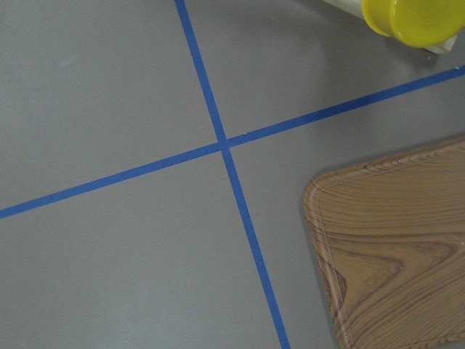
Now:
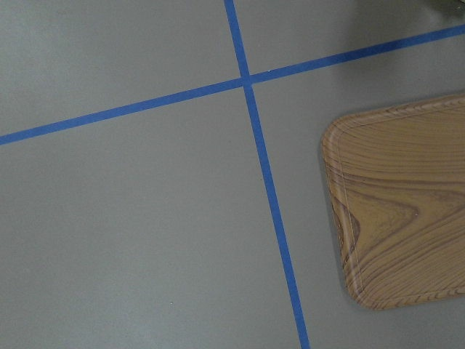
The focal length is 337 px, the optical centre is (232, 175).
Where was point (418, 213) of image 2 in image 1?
[402, 266]
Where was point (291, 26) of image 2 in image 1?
[264, 88]
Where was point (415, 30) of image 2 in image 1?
[387, 84]
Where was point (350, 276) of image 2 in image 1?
[341, 332]
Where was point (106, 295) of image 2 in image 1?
out of view
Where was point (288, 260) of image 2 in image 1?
[279, 318]
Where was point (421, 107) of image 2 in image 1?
[398, 161]
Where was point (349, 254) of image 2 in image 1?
[338, 310]
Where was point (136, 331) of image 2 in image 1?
out of view
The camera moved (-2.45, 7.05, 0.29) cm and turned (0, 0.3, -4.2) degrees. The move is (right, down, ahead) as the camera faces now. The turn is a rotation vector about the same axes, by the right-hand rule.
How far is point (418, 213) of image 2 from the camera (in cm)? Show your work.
Match in image 1: (402, 266)
Lens distortion: small
Corrected for the turn = (402, 266) rotated by (0, -0.3, 4.2) degrees = (393, 278)
Parallax in y = 278 - 213 = 65 px
Pixels from centre = 278 - 175 = 103 px
Depth = (focal length * move down - pixels from centre * move ahead) / parallax = (337 * 7.05 - 103 * 0.29) / 65 = (2375.85 - 29.87) / 65 = 2345.98 / 65 = 36.1 cm
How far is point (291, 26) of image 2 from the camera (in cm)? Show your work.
Match in image 1: (264, 88)
Lens distortion: small
Corrected for the turn = (264, 88) rotated by (0, -0.3, 4.2) degrees = (269, 91)
Parallax in y = 91 - 26 = 65 px
Pixels from centre = 91 - 175 = -84 px
Depth = (focal length * move down - pixels from centre * move ahead) / parallax = (337 * 7.05 - (-84) * 0.29) / 65 = (2375.85 - (-24.36)) / 65 = 2400.21 / 65 = 36.9 cm
